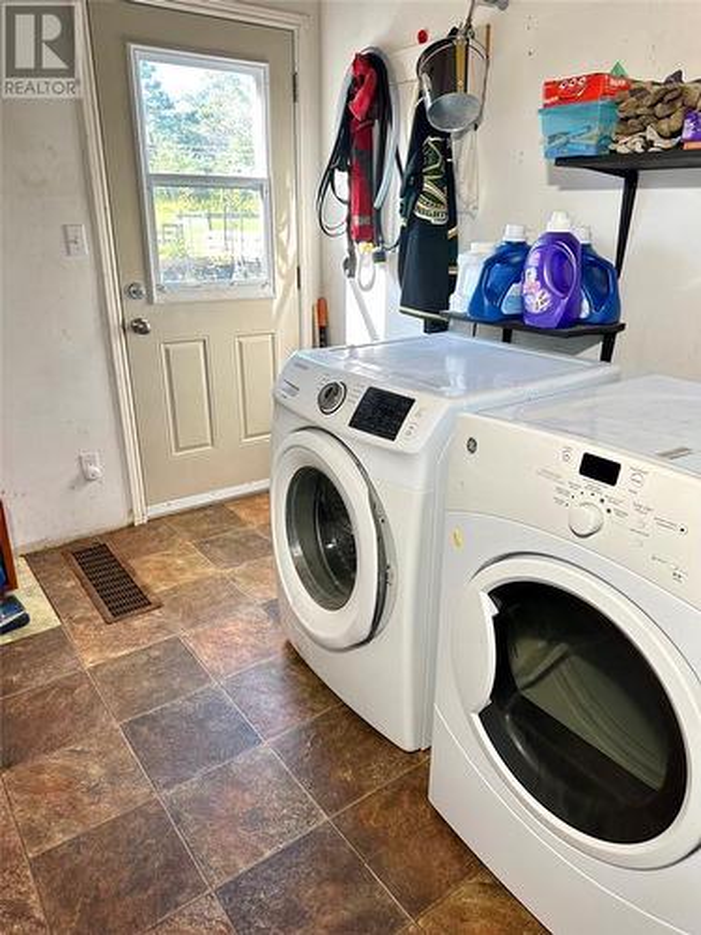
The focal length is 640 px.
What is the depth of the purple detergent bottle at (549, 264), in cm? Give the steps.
Opposite edges: (554, 212), (554, 330)
Real size: about 30.9 cm
Size in the image = 330 - 212 = 118 px
Distance = focal length * real size / size in the image = 640 * 30.9 / 118 = 167.6 cm
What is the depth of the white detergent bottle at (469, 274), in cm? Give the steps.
Opposite edges: (481, 242), (451, 311)
Real size: about 23.1 cm
Size in the image = sqrt((481 - 451)^2 + (311 - 242)^2) = 75 px
Distance = focal length * real size / size in the image = 640 * 23.1 / 75 = 197.1 cm
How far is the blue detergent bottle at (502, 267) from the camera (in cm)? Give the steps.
Opposite edges: (507, 224), (496, 322)
Real size: about 28.3 cm
Size in the image = sqrt((507 - 496)^2 + (322 - 224)^2) = 99 px
Distance = focal length * real size / size in the image = 640 * 28.3 / 99 = 182.9 cm
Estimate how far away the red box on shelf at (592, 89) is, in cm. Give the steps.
Opposite edges: (541, 93), (632, 82)
Real size: about 21.7 cm
Size in the image = sqrt((632 - 541)^2 + (93 - 82)^2) = 92 px
Distance = focal length * real size / size in the image = 640 * 21.7 / 92 = 151.0 cm
